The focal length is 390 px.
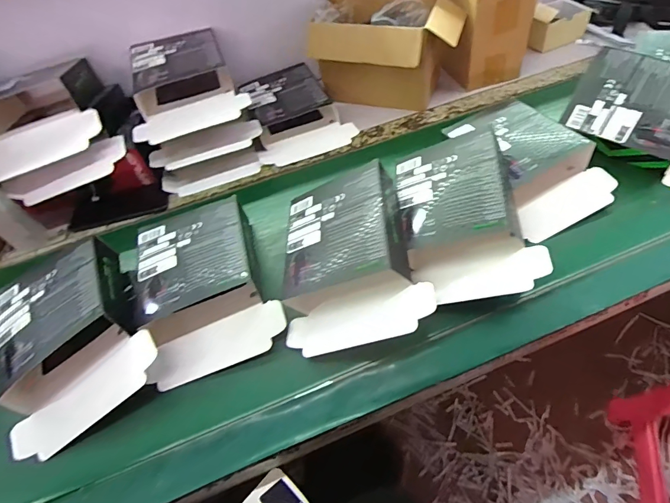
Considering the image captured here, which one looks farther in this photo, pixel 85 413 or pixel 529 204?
pixel 529 204

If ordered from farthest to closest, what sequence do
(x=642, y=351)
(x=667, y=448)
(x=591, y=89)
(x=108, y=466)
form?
1. (x=642, y=351)
2. (x=667, y=448)
3. (x=591, y=89)
4. (x=108, y=466)

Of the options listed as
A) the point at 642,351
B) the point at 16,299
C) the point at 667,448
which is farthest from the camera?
the point at 642,351

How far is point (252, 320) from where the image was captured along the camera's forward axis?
1.768ft

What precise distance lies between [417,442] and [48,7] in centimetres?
142.2

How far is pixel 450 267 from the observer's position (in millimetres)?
534

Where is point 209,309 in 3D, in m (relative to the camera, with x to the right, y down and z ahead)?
(-0.170, 0.079, 0.558)

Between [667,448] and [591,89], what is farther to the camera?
[667,448]

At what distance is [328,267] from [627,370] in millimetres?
1131

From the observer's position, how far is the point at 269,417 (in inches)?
18.38

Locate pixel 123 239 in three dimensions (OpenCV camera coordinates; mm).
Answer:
(-357, -21, 703)

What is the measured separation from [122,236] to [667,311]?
5.013 feet

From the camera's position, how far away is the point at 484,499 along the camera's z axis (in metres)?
1.025

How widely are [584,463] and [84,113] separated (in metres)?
1.384

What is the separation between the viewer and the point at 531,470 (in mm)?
1024

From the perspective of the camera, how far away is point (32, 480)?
488 mm

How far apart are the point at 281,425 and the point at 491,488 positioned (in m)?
0.870

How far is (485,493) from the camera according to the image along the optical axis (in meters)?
1.031

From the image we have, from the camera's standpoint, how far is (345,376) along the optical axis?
0.489 meters

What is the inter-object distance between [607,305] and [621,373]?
2.818ft

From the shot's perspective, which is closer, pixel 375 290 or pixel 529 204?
pixel 375 290

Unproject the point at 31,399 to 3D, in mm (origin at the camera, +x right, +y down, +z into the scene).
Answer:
(-379, 186, 530)

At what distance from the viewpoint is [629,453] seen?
100.8 centimetres
